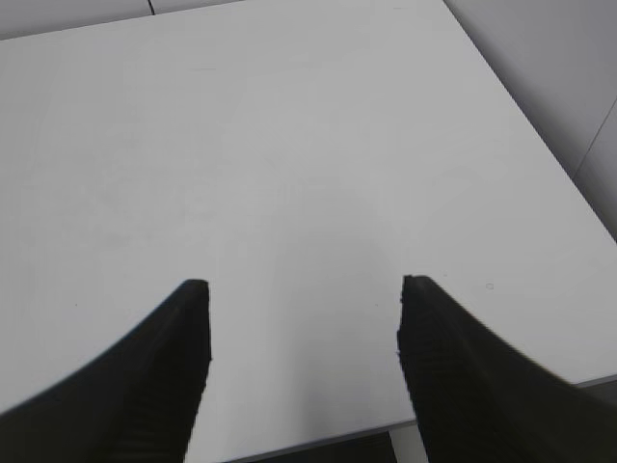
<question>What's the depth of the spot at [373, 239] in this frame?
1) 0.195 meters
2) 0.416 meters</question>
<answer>2</answer>
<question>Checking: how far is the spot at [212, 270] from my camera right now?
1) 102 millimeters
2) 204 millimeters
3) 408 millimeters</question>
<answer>3</answer>
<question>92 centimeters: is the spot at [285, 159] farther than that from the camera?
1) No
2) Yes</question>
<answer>1</answer>
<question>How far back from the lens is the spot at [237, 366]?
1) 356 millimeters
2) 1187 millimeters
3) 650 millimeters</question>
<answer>1</answer>
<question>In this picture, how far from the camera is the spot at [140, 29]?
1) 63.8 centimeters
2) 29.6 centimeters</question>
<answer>1</answer>
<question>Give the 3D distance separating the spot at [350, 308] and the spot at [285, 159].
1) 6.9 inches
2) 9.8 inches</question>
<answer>1</answer>
